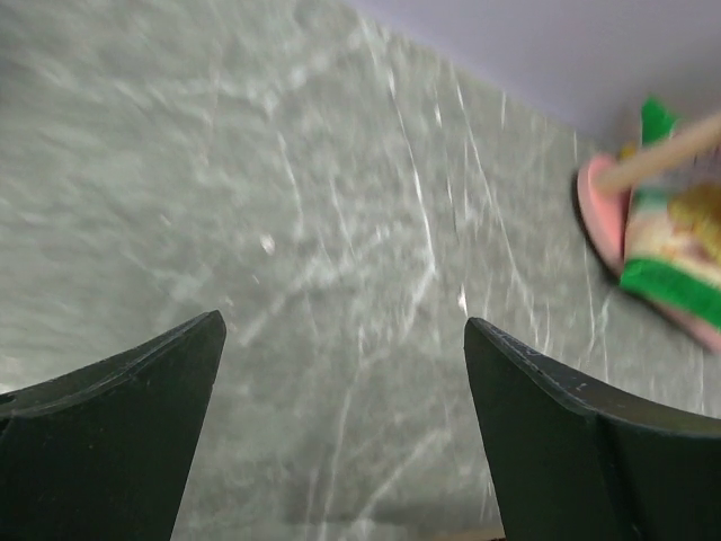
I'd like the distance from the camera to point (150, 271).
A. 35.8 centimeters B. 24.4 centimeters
B
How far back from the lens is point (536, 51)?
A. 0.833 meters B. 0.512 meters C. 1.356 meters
B
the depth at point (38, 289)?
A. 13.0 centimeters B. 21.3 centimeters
B
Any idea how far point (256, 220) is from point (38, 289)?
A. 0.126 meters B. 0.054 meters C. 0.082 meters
A
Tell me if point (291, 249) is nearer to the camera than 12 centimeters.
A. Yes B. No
B
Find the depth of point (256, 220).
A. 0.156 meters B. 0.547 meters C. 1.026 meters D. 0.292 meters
D
